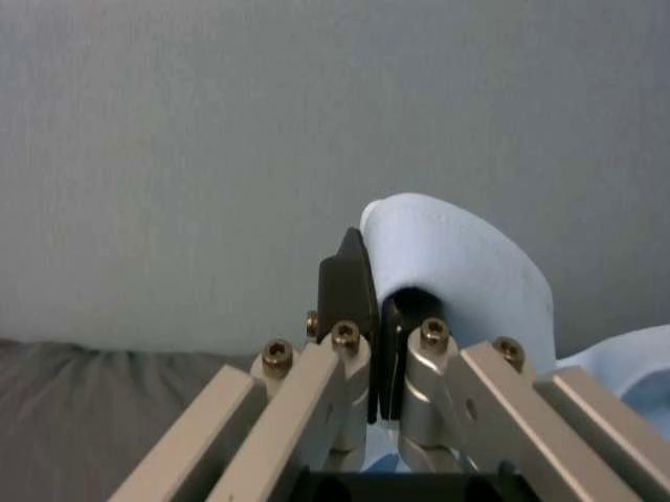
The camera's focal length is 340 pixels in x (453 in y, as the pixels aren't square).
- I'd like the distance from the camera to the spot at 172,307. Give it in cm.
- around 45.2 cm
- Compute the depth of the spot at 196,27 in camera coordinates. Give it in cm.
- around 29.0 cm
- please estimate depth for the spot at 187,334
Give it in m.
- around 0.473 m
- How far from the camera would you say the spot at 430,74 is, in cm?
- around 29.1 cm
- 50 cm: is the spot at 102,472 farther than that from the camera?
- no
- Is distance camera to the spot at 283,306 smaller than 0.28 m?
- no
